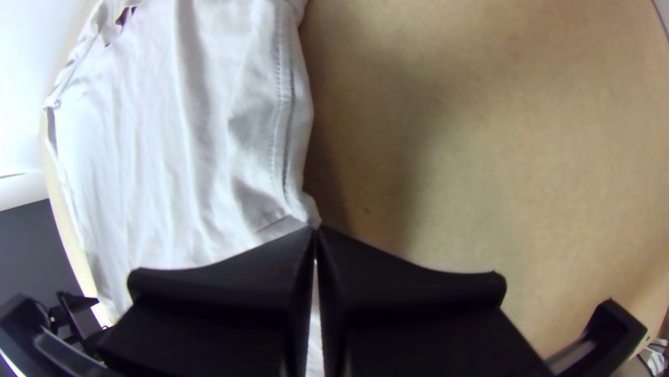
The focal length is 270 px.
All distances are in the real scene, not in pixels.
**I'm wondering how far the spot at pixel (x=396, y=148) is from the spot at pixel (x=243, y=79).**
Estimated: 9.8 cm.

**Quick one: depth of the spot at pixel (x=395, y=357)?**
That's 3.4 cm.

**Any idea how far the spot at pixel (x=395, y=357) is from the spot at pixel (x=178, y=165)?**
roughly 22.1 cm

